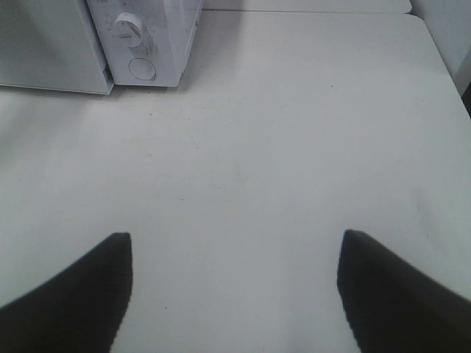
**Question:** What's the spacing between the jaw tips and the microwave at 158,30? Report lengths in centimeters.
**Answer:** approx 40.3 centimeters

